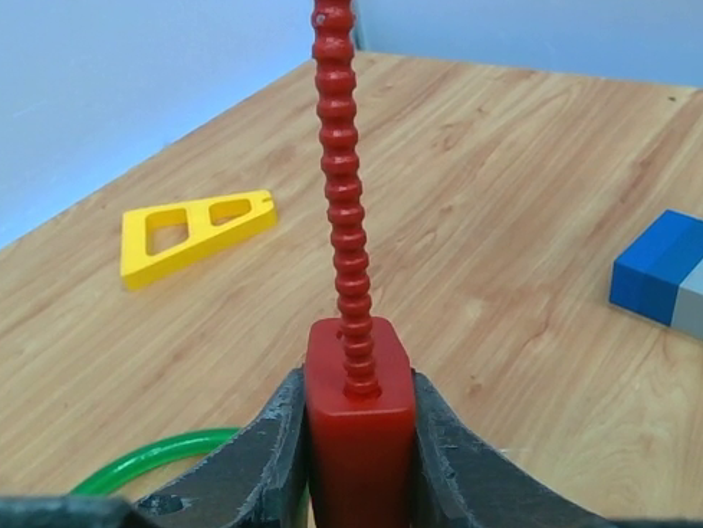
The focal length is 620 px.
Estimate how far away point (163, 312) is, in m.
0.44
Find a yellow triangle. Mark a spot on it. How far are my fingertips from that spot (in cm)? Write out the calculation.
Where the fingertips would meet: at (363, 385), depth ≈ 14.9 cm
Yellow triangle: at (197, 230), depth ≈ 48.5 cm
Ahead = object depth - fingertip depth = 48.5 - 14.9 = 33.6 cm
Right of the fingertips ≈ -13.2 cm
Down from the fingertips ≈ -8.1 cm
Straight-line distance = sqrt(ahead^2 + right^2 + down^2) = sqrt(33.6^2 + (-13.2)^2 + (-8.1)^2) = 37.0 cm
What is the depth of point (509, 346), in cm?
36.3
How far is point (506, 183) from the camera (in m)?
0.49
